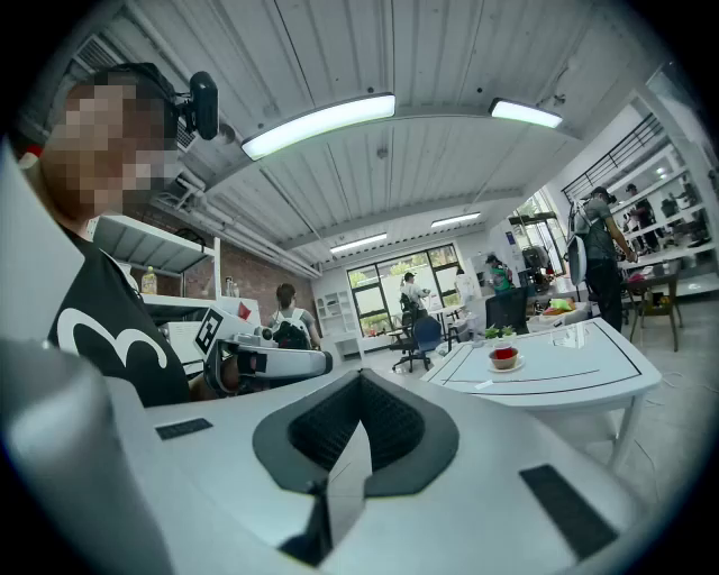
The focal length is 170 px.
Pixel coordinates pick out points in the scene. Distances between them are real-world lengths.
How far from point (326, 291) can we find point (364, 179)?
3.21 meters

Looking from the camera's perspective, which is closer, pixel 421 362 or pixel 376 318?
pixel 421 362

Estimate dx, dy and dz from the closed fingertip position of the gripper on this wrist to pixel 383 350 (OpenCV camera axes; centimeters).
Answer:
(63.2, 163.4, 424.3)

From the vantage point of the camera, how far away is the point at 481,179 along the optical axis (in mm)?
2425

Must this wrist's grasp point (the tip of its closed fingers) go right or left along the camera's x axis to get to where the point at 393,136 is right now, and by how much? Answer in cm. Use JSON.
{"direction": "right", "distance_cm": 38.6}

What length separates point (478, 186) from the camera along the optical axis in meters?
2.66

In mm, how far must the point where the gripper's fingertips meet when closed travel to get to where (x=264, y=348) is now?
105

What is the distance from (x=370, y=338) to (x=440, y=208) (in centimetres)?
354.1

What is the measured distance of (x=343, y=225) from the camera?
10.281ft

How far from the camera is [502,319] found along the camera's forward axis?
125.5 cm

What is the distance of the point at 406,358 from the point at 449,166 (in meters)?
3.27

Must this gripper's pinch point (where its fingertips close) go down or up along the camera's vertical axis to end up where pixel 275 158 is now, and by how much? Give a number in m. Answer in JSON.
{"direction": "up", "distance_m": 1.288}

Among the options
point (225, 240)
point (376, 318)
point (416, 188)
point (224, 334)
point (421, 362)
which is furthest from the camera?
point (376, 318)

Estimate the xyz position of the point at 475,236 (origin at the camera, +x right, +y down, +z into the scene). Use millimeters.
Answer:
(3538, -1577, 4507)

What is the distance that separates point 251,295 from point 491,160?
437.7cm

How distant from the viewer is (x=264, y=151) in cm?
101.9

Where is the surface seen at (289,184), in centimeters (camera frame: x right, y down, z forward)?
(-90.9, -132.3, 189.2)

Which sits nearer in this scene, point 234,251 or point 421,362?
point 234,251

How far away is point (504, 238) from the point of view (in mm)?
4404

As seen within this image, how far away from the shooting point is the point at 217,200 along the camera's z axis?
5.469 ft

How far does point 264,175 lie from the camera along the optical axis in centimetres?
163.0

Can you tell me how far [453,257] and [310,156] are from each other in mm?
4487

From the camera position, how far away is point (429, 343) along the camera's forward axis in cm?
239.0

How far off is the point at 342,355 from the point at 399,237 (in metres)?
3.55

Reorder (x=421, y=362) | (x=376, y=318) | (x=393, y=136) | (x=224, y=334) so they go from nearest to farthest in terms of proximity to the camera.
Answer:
(x=224, y=334), (x=393, y=136), (x=421, y=362), (x=376, y=318)

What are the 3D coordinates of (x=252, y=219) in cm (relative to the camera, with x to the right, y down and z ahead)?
(-168.9, -107.0, 229.5)
